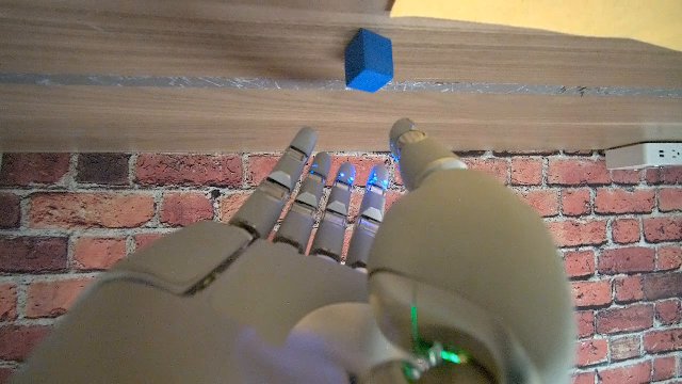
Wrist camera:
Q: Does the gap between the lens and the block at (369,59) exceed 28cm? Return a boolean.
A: False
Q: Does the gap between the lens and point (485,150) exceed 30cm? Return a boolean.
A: True
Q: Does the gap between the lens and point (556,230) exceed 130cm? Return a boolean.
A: False
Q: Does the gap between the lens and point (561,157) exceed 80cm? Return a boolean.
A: False
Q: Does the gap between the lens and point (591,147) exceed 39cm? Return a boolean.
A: True
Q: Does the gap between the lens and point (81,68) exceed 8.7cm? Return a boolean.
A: True
